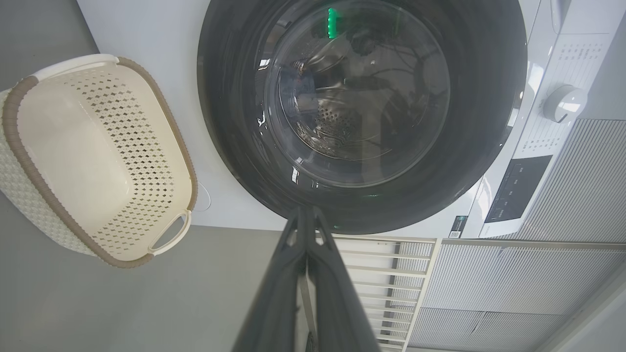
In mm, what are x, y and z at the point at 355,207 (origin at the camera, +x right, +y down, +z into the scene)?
(75, 65, 424)

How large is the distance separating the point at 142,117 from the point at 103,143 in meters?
0.092

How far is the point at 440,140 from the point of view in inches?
14.78

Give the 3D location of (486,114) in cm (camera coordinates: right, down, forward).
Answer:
(24.3, -7.9, 32.9)

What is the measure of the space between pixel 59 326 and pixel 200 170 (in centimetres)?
32.6

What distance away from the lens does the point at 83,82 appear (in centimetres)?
36.5

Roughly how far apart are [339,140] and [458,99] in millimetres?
190

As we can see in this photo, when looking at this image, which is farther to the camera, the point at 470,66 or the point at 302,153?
the point at 302,153

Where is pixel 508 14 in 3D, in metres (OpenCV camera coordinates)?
(0.223, -0.178, 0.260)

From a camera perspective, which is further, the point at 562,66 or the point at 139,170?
the point at 139,170

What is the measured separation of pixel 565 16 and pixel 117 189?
29.31 inches

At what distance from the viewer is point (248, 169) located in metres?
0.416

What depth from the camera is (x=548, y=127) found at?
35.3 cm

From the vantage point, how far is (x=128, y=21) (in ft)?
1.167

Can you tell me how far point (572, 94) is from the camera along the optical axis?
0.309 meters

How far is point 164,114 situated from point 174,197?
15.1 cm

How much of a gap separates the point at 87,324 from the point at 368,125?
0.574 metres

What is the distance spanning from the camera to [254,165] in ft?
1.355

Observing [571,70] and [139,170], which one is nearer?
[571,70]

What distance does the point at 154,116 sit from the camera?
418 mm

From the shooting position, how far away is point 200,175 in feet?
1.703
